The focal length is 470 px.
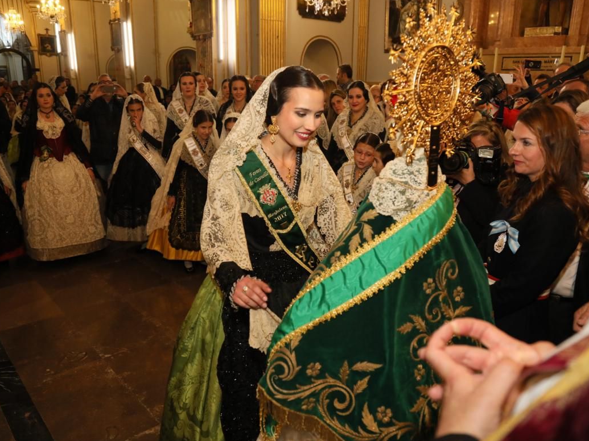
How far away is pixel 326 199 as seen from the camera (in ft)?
6.84

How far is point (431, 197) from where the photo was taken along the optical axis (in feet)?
3.75

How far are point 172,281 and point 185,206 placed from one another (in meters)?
0.75

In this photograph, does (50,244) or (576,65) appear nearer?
(576,65)

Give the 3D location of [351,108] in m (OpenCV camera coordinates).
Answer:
(0.69, -1.36, 5.77)

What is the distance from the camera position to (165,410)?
2084 millimetres

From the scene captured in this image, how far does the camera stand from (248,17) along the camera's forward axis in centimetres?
1120

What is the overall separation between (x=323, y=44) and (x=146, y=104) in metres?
7.75

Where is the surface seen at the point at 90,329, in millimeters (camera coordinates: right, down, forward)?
(-1587, 851, 3694)

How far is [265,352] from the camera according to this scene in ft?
5.85

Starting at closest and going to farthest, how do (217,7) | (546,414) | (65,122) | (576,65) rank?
(546,414)
(576,65)
(65,122)
(217,7)

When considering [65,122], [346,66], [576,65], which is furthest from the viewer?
[346,66]

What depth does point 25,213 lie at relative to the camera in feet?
16.3

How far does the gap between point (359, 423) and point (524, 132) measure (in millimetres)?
1302

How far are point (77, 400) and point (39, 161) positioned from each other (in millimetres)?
2920

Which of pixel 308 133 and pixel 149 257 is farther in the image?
pixel 149 257

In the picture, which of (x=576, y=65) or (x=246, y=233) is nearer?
(x=246, y=233)

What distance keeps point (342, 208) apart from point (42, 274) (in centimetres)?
392

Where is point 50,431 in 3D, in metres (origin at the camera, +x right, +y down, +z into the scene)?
(-1.33, 1.15, 2.60)

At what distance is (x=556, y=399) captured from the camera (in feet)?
1.30

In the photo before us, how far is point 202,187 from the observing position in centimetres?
473

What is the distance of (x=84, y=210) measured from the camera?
508 cm

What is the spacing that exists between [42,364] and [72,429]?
0.80 metres
